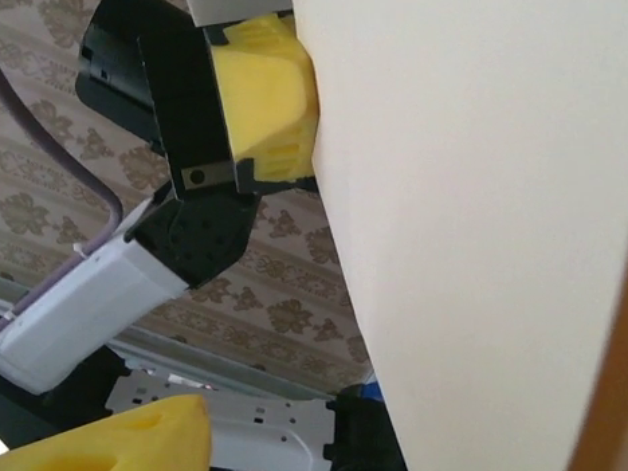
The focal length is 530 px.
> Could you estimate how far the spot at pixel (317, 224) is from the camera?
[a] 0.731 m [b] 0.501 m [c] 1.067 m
a
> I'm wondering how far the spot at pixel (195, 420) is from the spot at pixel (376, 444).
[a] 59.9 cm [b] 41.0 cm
b
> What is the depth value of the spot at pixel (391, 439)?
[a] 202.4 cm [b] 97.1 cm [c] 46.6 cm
c
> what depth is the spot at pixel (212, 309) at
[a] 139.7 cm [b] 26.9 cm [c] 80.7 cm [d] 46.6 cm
c
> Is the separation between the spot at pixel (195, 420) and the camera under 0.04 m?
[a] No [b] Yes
a
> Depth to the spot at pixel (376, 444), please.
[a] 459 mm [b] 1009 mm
a
